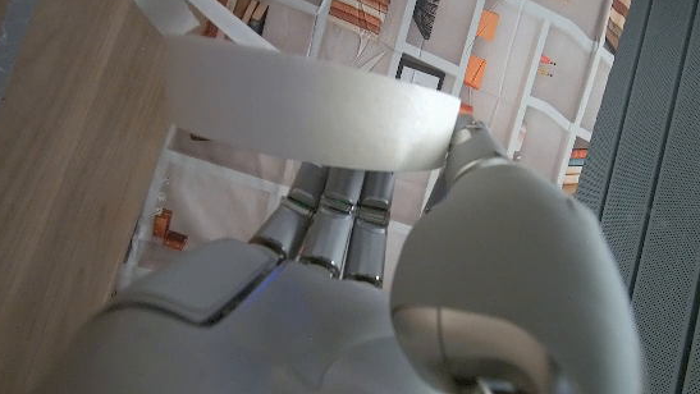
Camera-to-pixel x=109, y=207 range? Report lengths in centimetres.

About 45.0 centimetres.

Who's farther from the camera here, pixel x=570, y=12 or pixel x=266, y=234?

Pixel x=570, y=12.

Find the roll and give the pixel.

x=309, y=109

